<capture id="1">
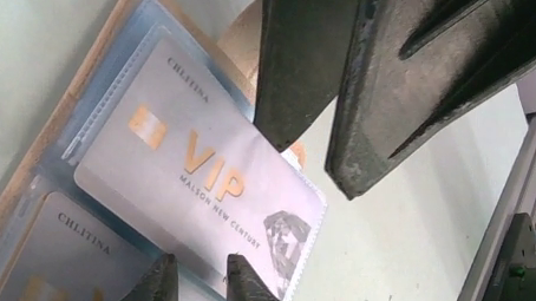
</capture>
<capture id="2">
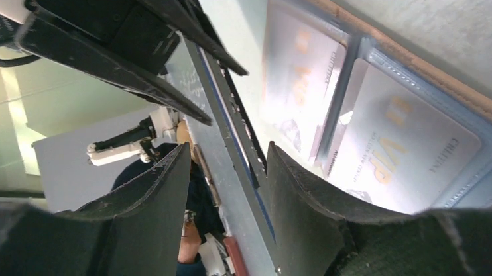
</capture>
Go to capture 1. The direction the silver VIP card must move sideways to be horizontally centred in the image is right.
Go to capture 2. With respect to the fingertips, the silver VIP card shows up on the right side of the frame.
